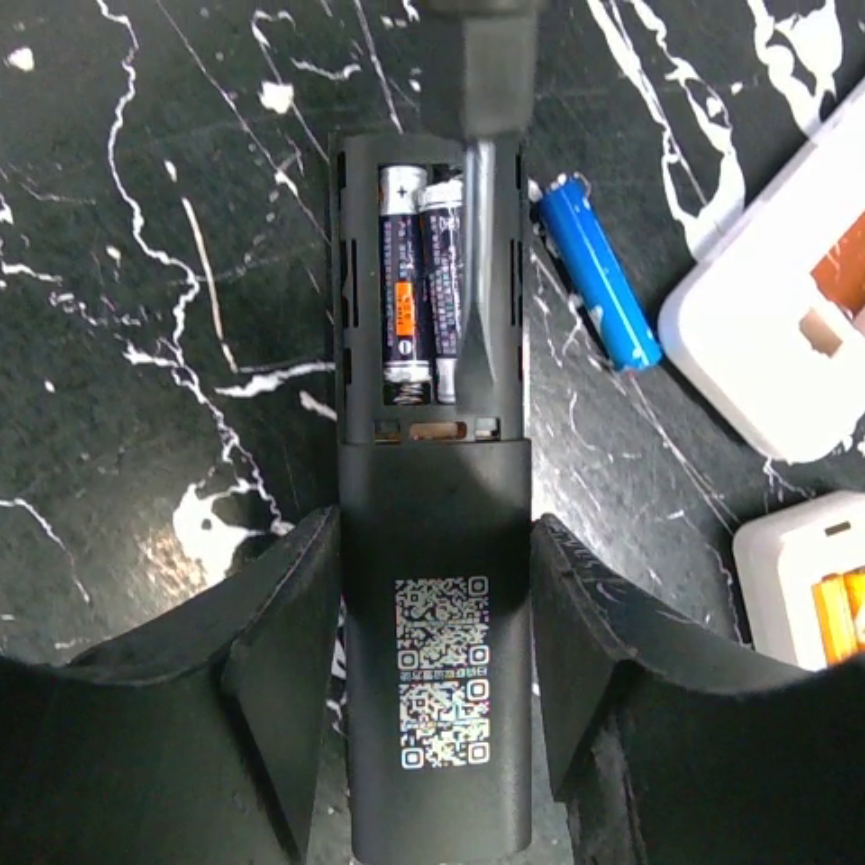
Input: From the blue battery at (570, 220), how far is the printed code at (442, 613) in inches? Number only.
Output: 3.3
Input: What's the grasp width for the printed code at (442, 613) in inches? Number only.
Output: 0.7
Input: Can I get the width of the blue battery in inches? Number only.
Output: 0.4
